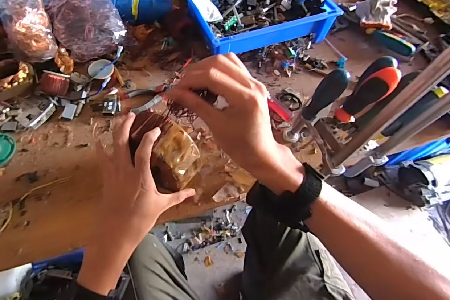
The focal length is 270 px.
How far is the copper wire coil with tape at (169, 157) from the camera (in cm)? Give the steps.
Edge pixels: (135, 118), (191, 180)
True span ≈ 12.6 cm
Apparent span = √((191 - 135)² + (180 - 118)²) = 84 px
Depth = focal length · true span / apparent span = 270 · 12.6 / 84 = 40.5 cm
